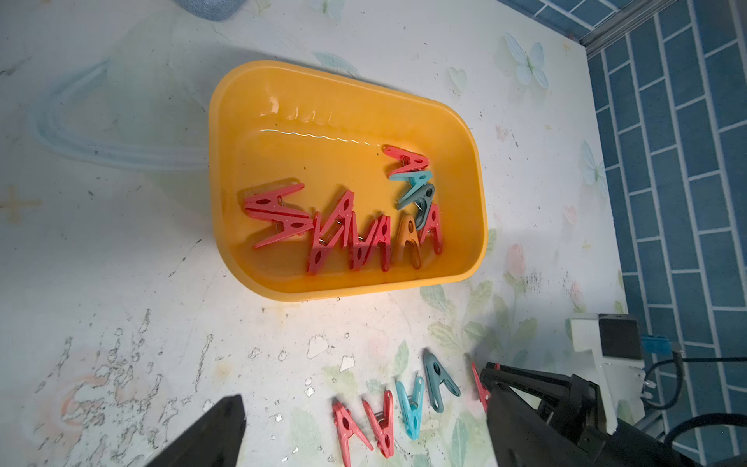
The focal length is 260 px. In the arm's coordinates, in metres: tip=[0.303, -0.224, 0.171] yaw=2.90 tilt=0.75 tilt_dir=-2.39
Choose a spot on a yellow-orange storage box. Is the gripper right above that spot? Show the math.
Yellow-orange storage box: at (227, 122)
Where the gripper would land: (285, 332)
Error right in the image ≈ -0.055 m
Error up in the image ≈ 0.149 m
Image right, in the arm's axes = (cos(yaw), sin(yaw)) = (cos(2.90), sin(2.90)) = (-0.971, 0.239)
Image up, in the arm's axes = (-sin(yaw), cos(yaw)) = (-0.239, -0.971)
Move = error right × image right + error up × image up = -0.055 × (-0.971, 0.239) + 0.149 × (-0.239, -0.971) = (0.018, -0.158) m
Goal = tip + move = (0.303, -0.224) + (0.018, -0.158) = (0.321, -0.382) m
Distance to move = √(0.018² + (-0.158)²) = 0.159 m
Lined up (within 0.02 m)? 0.159 ≥ 0.02, so no
